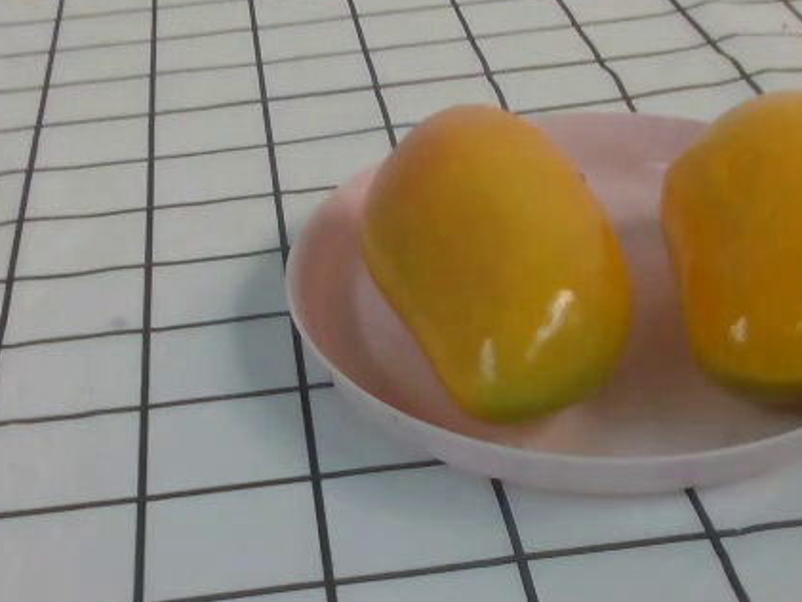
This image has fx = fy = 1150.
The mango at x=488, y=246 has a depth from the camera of twelve inches.
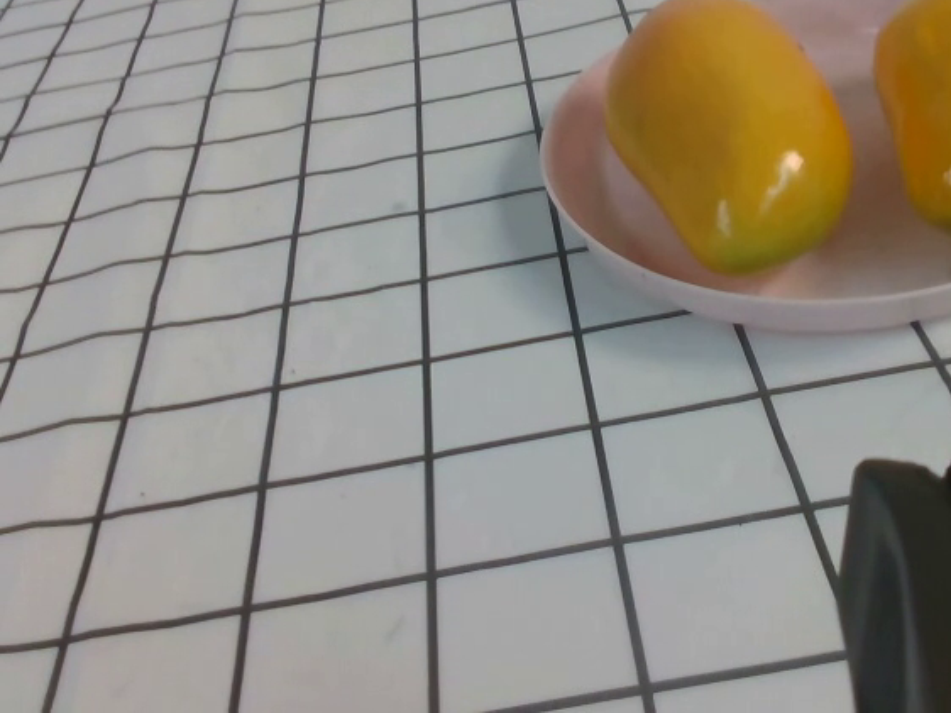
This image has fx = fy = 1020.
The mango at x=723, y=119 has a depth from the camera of twelve inches.
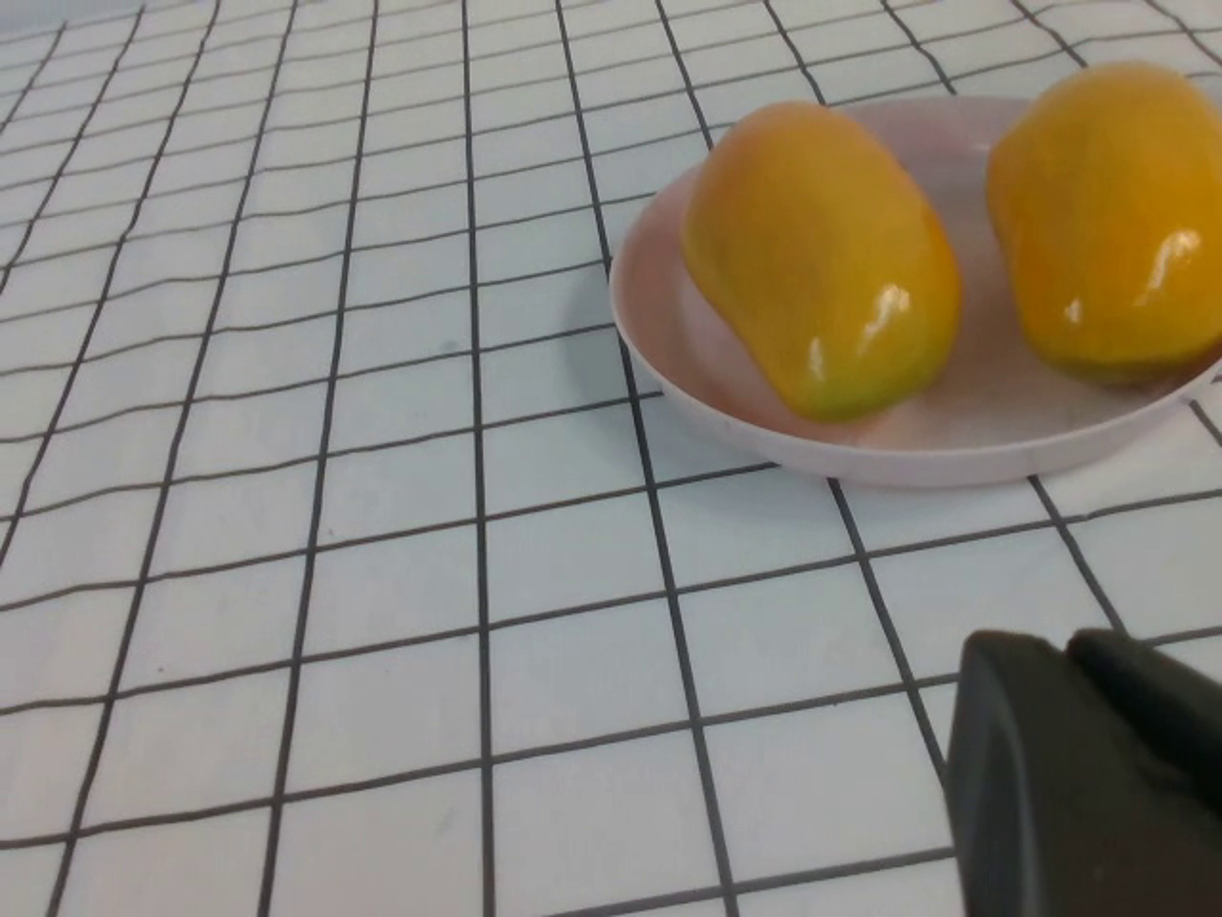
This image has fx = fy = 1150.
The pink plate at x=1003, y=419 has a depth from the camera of twelve inches.
